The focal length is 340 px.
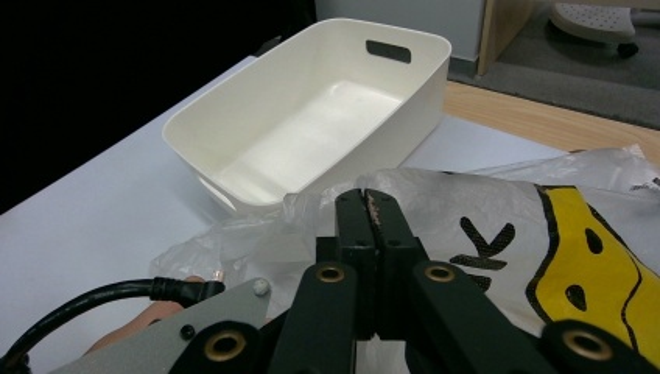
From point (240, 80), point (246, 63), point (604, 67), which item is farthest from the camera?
point (604, 67)

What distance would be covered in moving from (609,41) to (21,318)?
1939mm

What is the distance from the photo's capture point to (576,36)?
153.2 centimetres

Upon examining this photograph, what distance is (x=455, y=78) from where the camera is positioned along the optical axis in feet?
4.931

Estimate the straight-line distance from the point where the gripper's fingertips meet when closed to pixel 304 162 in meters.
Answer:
0.300

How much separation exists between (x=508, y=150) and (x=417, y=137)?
0.097 m

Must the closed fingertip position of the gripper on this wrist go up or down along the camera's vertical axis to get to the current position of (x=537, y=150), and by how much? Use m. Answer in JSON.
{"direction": "up", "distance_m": 0.045}

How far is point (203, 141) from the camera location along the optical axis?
39.0 centimetres

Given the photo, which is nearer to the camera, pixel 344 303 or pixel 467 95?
pixel 344 303

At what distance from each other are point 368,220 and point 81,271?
39.5 centimetres

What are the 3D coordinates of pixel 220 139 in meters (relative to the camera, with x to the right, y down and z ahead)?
(-0.131, -0.057, 0.407)

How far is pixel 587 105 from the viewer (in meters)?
1.245

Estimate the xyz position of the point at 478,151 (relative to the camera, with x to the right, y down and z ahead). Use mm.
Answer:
(163, -38, 368)

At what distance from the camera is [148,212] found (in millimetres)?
402

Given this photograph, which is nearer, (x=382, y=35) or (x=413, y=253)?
(x=413, y=253)

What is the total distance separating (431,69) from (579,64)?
1.422m

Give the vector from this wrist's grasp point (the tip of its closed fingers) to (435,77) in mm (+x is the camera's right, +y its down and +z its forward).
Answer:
(93, -112, 212)

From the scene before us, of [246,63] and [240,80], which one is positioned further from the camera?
[246,63]

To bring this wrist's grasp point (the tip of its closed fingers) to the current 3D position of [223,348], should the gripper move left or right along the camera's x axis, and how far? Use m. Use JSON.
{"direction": "left", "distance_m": 0.026}

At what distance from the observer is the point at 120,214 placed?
1.345 feet

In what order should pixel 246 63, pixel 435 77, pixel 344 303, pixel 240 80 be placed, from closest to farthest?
pixel 344 303 → pixel 435 77 → pixel 240 80 → pixel 246 63

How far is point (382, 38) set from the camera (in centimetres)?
41.5

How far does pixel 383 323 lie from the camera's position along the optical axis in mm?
76

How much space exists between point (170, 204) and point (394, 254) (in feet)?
1.275

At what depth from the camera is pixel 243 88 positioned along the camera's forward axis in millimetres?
405

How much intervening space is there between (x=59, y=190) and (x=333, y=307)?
0.548 metres

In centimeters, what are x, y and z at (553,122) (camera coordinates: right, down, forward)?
(27.0, -7.8, 40.5)
